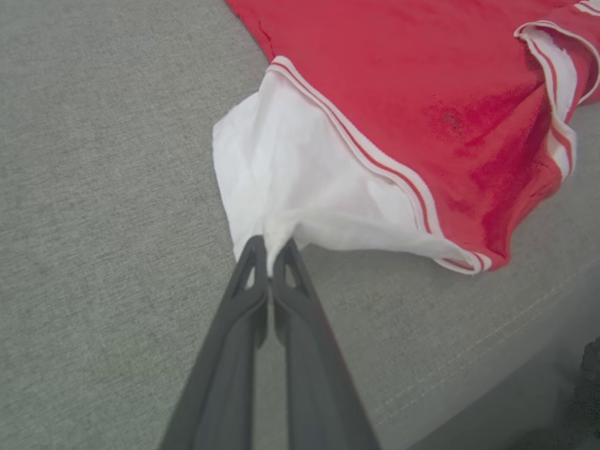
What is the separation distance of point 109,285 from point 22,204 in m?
0.06

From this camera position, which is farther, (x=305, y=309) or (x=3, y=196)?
(x=3, y=196)

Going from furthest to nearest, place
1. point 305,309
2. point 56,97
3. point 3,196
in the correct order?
1. point 56,97
2. point 3,196
3. point 305,309

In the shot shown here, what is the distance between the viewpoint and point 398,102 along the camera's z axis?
0.677 ft

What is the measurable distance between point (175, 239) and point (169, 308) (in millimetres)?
33

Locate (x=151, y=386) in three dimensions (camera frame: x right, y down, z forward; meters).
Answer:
(-0.061, 0.066, 0.135)

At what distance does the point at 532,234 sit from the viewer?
18.9 cm

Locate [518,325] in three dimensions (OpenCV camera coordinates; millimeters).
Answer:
(110, 51, 172)

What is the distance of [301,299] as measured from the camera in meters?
0.08

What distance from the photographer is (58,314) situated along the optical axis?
139 millimetres

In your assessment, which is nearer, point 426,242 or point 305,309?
point 305,309

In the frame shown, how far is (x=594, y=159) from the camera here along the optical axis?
21.9cm

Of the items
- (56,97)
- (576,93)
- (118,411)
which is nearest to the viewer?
(118,411)

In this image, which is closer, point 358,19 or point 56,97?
point 56,97

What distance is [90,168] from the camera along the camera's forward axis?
16.8cm

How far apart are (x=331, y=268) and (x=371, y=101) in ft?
0.35

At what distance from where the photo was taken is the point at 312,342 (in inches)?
2.62

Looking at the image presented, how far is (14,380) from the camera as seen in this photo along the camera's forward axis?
0.13 meters

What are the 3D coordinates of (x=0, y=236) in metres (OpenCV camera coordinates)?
(-0.140, 0.005, 0.148)

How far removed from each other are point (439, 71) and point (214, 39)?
153 mm

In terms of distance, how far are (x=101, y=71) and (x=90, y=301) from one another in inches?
5.75

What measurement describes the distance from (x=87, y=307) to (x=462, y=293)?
0.578 feet

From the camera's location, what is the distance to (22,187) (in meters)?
0.16
